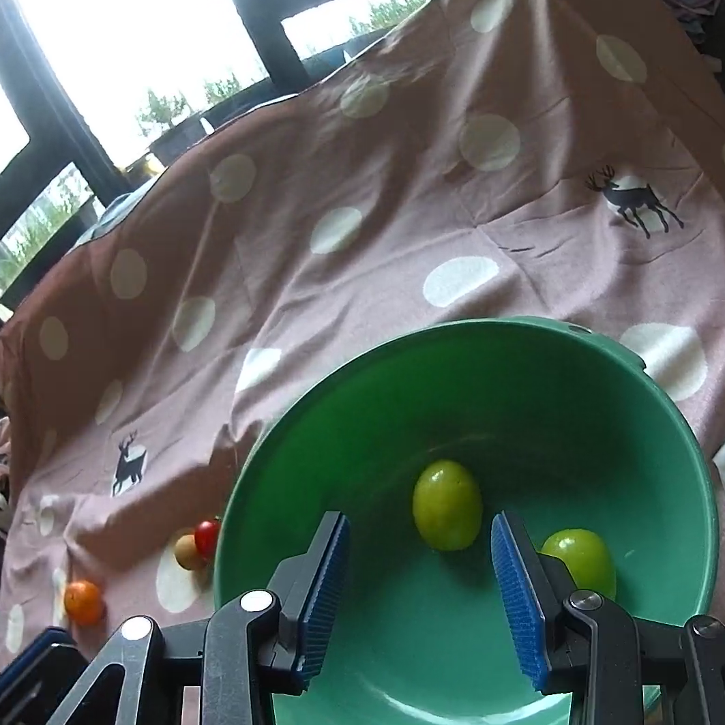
> What would you say the width of the yellow-green fruit located at 447,507 is in mm?
34 mm
> Is the yellow-green fruit located at 447,507 nearer to the camera than the tomato located at 209,528, or the other way round?
The yellow-green fruit
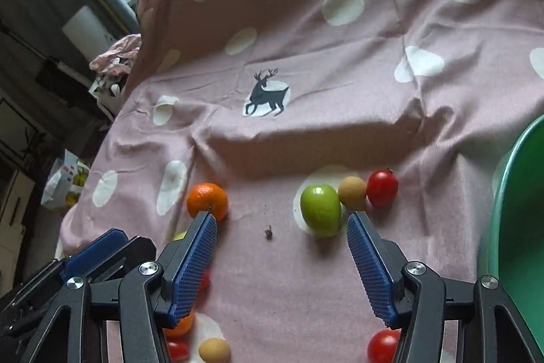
> What would you say the width of the green fruit located at 321,208 is in mm?
32 mm
